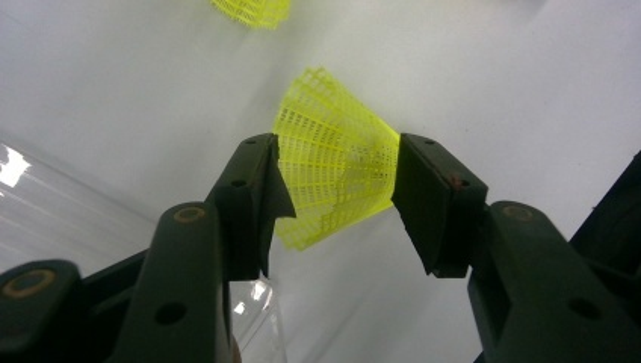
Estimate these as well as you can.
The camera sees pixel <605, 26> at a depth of 166 millimetres.
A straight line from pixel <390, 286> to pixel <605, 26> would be 173 millimetres long.
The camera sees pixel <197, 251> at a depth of 65 millimetres.
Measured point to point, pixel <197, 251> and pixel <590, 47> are 209 millimetres apart.
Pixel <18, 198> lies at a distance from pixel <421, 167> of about 157 millimetres.
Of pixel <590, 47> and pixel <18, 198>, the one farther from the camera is pixel <590, 47>.
